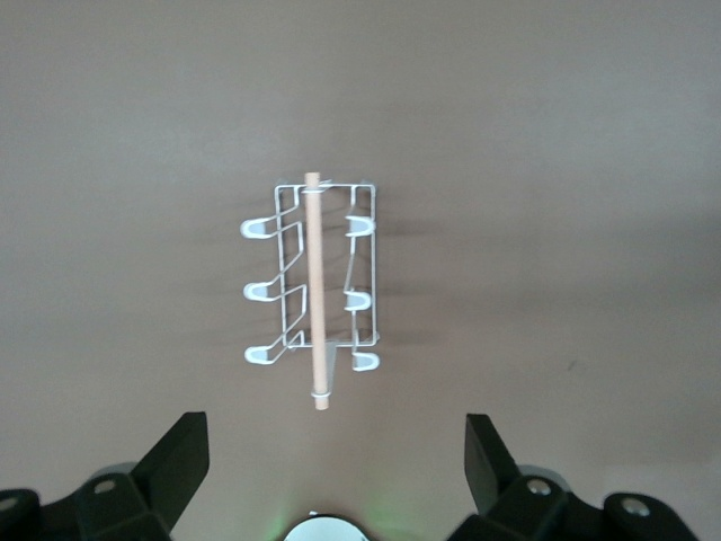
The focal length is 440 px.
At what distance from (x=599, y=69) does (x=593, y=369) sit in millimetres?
422

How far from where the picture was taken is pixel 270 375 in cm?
65.2

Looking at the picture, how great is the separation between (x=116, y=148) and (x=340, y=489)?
60.2 cm

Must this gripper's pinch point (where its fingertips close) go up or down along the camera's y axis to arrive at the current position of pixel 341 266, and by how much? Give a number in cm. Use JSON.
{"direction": "up", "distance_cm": 7.5}

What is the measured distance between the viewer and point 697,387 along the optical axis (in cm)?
66.2

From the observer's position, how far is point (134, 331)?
635 millimetres

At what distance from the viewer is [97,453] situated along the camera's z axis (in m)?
0.677

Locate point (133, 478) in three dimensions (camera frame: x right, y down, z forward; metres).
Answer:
(-0.061, 0.054, 0.114)

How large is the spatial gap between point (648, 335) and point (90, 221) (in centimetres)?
81.9

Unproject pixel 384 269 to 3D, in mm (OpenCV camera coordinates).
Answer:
(29, -8, 619)

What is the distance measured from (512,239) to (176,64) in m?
0.504

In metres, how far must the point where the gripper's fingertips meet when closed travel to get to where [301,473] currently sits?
0.588

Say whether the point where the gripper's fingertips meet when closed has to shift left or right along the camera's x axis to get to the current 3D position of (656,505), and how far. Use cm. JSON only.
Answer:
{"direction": "right", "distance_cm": 7.5}

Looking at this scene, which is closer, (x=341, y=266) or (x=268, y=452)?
(x=341, y=266)

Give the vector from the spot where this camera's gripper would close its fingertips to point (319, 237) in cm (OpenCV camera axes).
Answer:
(-3.4, -10.0, 26.7)

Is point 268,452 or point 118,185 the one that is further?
point 268,452

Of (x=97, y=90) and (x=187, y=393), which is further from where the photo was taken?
(x=187, y=393)

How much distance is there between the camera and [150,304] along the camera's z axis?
62.7 cm

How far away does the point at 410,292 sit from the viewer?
62.6cm

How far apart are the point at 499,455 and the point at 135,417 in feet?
2.259

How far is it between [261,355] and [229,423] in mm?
255

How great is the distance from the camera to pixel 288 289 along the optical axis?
2.046 feet

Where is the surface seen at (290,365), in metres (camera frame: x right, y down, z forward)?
(-0.110, 0.134, 0.649)

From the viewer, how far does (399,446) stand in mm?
679

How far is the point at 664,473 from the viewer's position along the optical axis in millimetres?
694
